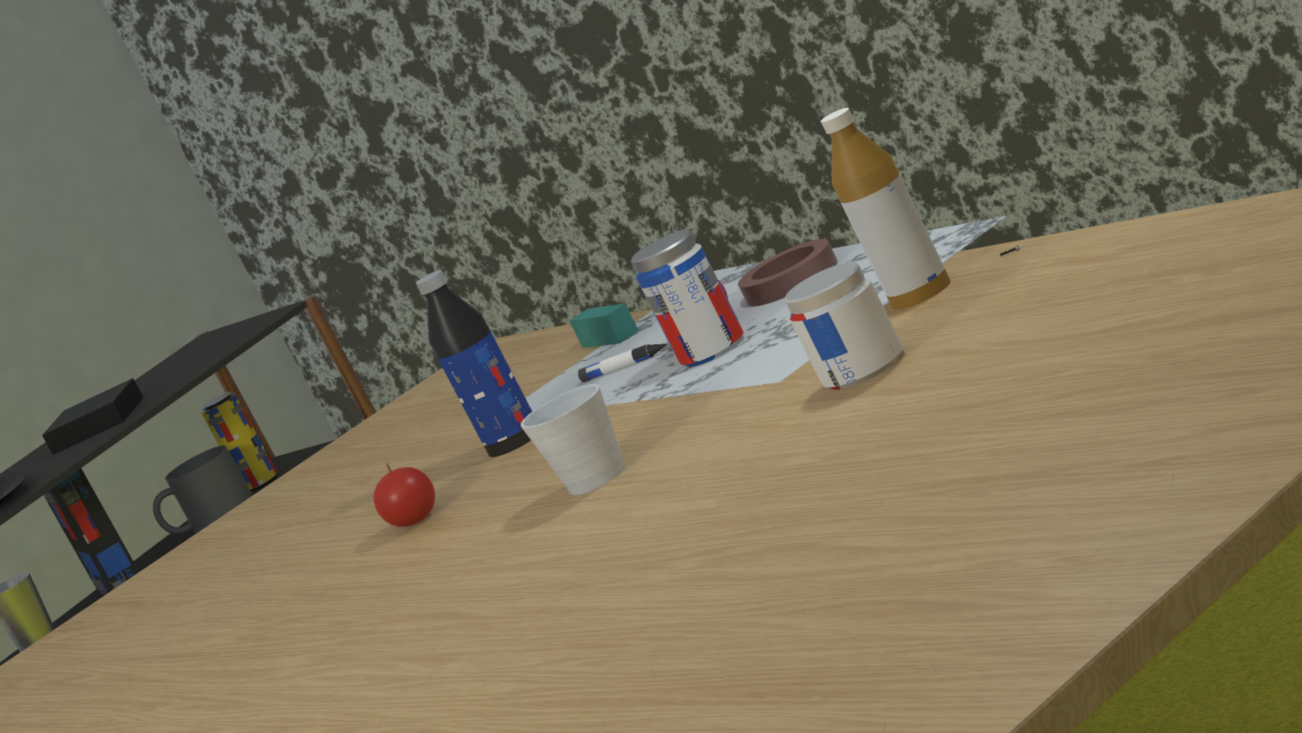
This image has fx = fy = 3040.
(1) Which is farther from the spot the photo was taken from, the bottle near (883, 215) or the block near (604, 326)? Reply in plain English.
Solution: When the bottle near (883, 215) and the block near (604, 326) are compared by camera distance, the farther is the block.
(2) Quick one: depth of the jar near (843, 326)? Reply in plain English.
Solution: The depth at the jar near (843, 326) is 2.8 metres.
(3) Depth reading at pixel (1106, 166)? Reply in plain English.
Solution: In this image, the depth of pixel (1106, 166) is roughly 5.7 metres.
